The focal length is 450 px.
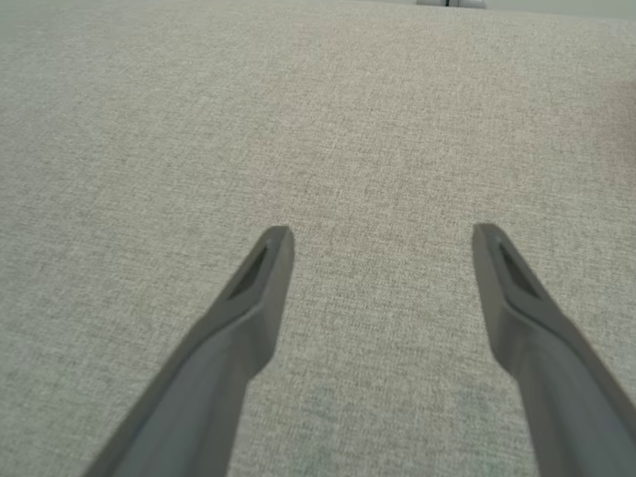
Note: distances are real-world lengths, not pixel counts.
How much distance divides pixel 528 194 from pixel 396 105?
9.0 centimetres

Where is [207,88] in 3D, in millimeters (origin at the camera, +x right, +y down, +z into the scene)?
(-65, -90, 271)

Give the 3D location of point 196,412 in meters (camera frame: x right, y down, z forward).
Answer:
(-0.017, 0.024, 0.067)

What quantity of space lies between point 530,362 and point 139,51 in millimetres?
324

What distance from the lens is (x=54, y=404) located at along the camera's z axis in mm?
166

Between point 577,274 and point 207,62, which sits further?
point 207,62

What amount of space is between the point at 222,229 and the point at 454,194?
10.3 centimetres

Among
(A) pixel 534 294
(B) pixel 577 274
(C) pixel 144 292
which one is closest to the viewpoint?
(A) pixel 534 294

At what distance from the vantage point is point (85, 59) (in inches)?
12.31

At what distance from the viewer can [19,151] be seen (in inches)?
9.92

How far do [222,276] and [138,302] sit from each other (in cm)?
3.3

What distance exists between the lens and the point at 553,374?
0.07 m

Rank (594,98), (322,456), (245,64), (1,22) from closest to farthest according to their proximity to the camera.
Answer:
1. (322,456)
2. (594,98)
3. (245,64)
4. (1,22)

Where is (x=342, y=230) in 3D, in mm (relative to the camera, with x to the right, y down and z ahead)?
(11, -3, 191)

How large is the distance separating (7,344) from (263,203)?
4.31 inches

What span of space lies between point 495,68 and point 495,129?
6.6 centimetres

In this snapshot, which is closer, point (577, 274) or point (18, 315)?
point (577, 274)

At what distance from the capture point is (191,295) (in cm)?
18.2

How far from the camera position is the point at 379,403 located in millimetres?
149

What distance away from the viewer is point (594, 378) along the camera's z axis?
6.6cm

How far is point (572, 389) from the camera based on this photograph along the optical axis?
2.59 inches

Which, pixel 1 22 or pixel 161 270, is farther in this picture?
pixel 1 22

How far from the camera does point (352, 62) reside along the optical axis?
0.28 meters
